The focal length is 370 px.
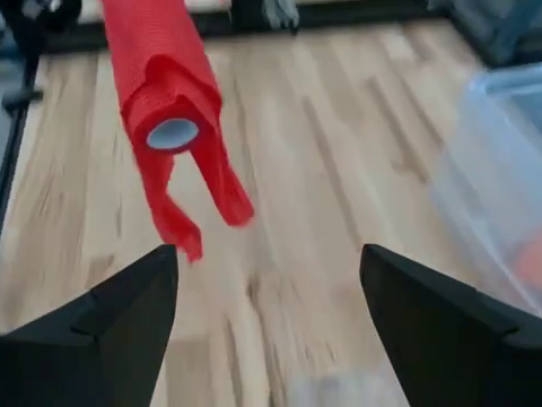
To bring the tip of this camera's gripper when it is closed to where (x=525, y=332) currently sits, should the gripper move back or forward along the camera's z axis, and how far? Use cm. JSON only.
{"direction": "back", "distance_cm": 4.7}

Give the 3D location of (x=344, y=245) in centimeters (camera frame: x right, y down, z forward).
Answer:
(8.3, 4.8, 42.6)

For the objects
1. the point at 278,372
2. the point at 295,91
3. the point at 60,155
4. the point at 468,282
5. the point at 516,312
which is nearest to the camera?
the point at 516,312

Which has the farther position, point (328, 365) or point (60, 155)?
point (60, 155)

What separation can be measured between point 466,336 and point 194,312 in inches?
13.21

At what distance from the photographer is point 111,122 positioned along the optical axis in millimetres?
503

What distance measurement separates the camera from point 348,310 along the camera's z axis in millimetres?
385

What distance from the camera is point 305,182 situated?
1.539 feet

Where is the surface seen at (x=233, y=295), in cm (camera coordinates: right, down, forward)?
(-4.0, 9.7, 38.5)

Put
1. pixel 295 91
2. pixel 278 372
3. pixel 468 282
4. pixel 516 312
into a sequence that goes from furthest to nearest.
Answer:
pixel 295 91 > pixel 468 282 > pixel 278 372 > pixel 516 312

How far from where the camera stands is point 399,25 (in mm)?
661

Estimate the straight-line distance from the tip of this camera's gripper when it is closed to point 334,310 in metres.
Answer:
0.296

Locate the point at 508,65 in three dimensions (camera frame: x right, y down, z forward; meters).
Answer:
(0.362, -0.212, 0.590)

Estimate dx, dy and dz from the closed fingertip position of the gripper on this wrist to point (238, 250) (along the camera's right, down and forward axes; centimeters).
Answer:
(-3.8, 3.5, 30.3)

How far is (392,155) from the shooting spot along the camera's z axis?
1.647ft

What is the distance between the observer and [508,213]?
0.346 meters

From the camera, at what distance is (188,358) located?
1.140 feet

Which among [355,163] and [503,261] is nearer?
[503,261]

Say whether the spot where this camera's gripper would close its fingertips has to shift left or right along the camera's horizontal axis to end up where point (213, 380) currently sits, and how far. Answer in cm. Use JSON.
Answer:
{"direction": "left", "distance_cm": 5.5}

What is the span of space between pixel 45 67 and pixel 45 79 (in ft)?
0.104

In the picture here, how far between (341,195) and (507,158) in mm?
182

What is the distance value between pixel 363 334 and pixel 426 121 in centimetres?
32.3

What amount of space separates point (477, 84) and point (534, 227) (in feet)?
0.443

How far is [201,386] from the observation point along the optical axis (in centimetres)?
33.6

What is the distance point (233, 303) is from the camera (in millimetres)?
380

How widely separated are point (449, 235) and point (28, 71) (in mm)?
648
